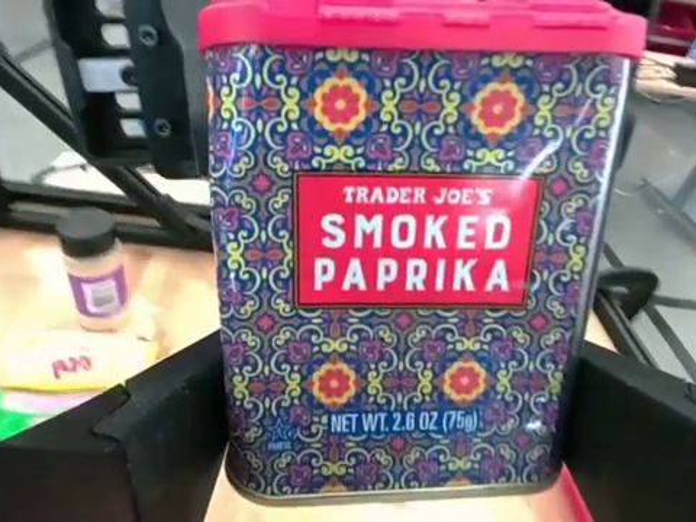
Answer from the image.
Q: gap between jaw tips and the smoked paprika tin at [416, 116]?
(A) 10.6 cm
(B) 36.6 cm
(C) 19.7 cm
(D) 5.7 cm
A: (D) 5.7 cm
